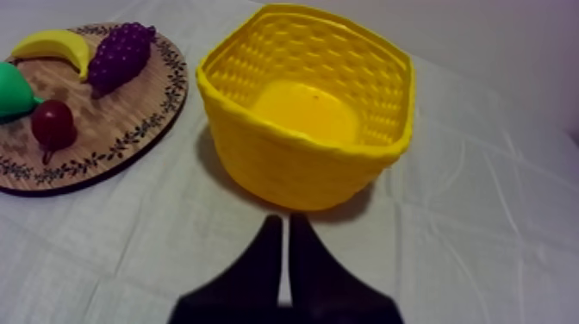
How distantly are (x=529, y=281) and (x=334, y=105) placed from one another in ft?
1.12

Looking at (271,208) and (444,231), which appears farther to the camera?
(444,231)

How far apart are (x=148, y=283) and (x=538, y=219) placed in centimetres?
50.5

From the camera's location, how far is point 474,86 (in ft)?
2.00

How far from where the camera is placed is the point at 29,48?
32.8 cm

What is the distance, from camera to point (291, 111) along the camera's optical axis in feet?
1.31

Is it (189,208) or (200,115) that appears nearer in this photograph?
(189,208)

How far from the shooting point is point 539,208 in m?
0.42

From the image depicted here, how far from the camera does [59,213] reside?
24.3 centimetres

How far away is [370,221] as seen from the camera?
32.8 cm

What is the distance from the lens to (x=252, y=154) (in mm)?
256

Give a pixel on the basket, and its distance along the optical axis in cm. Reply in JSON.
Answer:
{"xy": [297, 165], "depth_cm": 24.6}

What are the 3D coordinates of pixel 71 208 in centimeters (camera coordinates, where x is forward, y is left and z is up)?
(25.0, 20.5, -4.1)

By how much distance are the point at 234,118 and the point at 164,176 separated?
116 mm

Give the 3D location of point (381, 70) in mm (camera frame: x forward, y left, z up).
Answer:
(384, -98, 112)

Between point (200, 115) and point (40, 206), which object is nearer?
point (40, 206)

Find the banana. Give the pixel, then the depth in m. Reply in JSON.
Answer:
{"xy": [54, 45], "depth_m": 0.339}

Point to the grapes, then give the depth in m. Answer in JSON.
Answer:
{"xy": [120, 55], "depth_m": 0.334}

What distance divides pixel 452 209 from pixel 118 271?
0.36 metres

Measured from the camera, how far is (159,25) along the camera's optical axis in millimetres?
470
